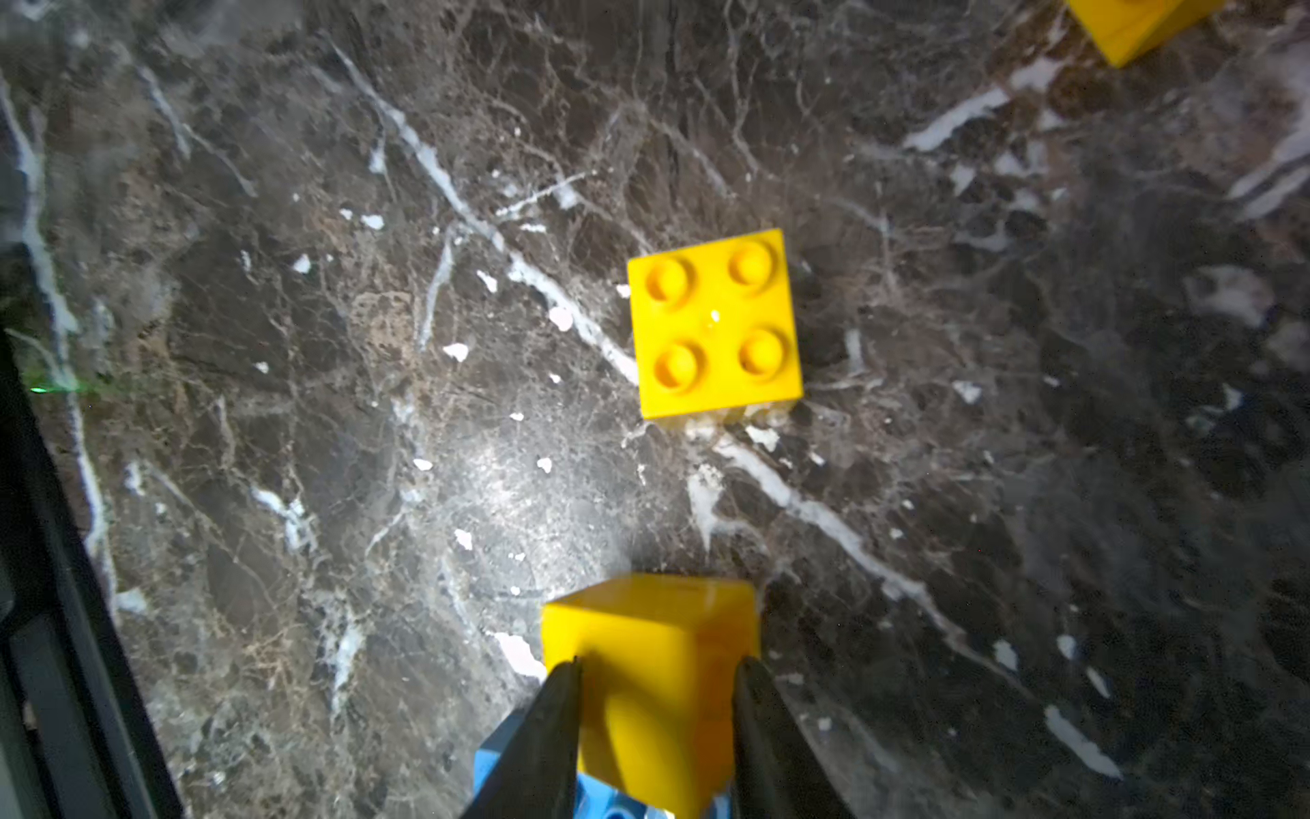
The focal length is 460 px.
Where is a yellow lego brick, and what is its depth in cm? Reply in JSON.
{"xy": [711, 294], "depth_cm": 9.2}
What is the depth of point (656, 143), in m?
0.137
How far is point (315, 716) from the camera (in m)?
0.148
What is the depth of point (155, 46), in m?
0.183
